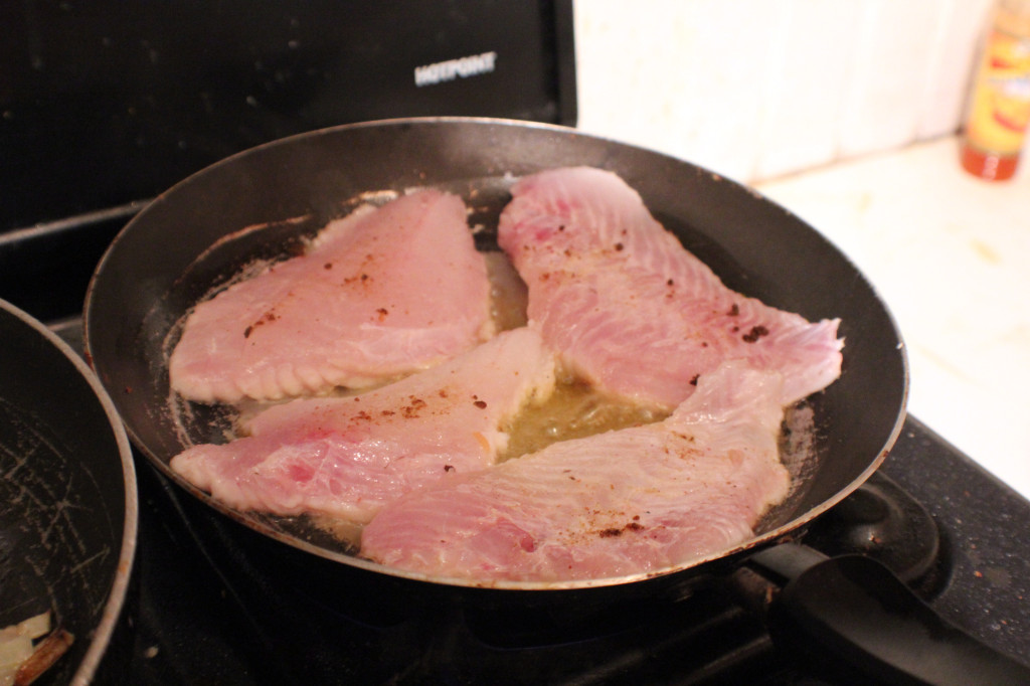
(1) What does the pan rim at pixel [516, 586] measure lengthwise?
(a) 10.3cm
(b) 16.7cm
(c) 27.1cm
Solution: (c) 27.1cm
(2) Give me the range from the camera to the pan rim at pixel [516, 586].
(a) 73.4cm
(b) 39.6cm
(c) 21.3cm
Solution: (b) 39.6cm
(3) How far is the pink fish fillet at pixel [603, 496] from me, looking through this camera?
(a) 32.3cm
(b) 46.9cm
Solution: (b) 46.9cm
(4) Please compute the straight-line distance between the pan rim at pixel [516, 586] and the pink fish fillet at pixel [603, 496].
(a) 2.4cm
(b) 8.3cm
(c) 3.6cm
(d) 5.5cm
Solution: (b) 8.3cm
